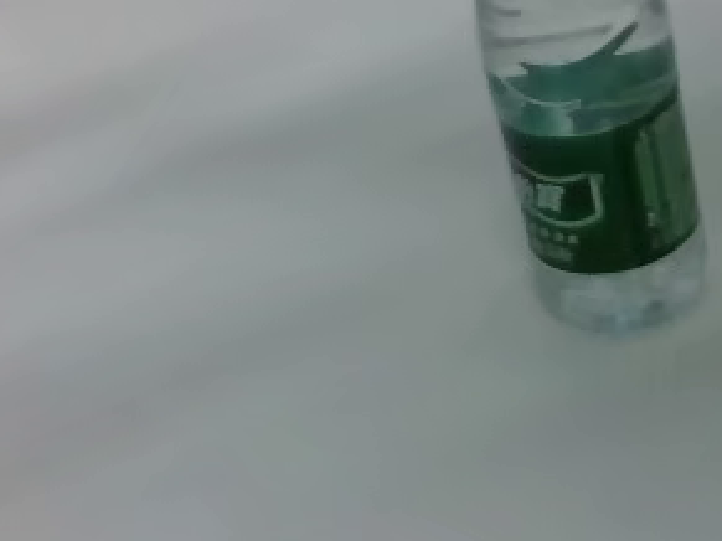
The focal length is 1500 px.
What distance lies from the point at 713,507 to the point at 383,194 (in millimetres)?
231

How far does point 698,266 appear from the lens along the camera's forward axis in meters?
0.50

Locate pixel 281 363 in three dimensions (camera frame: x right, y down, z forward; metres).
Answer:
(-0.028, 0.033, 0.537)

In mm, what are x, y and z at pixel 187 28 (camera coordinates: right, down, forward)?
(-88, -124, 793)

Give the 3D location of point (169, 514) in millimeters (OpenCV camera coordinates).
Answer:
(-60, 78, 486)

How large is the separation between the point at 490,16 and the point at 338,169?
196 mm

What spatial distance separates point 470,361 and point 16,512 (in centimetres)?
15.6

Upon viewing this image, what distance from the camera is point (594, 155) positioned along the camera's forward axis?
457mm

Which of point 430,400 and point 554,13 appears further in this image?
point 430,400

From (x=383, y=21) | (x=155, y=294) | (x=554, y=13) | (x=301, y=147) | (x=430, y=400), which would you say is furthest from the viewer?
(x=383, y=21)

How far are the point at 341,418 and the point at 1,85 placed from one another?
1.191 ft

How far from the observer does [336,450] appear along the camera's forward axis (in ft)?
1.61

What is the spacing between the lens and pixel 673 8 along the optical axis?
0.68 m

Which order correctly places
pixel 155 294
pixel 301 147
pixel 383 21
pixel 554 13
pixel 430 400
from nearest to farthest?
pixel 554 13 < pixel 430 400 < pixel 155 294 < pixel 301 147 < pixel 383 21

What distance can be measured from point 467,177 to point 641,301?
0.14 m

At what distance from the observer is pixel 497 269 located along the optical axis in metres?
0.55

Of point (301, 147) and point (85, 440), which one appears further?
point (301, 147)

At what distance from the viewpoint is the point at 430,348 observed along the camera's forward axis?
0.52 m

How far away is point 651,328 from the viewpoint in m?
0.50

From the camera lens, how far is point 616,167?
45.9cm

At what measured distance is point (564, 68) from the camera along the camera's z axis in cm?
44.6

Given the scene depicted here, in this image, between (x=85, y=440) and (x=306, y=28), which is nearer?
(x=85, y=440)

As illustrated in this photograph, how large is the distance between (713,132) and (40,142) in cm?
31.8
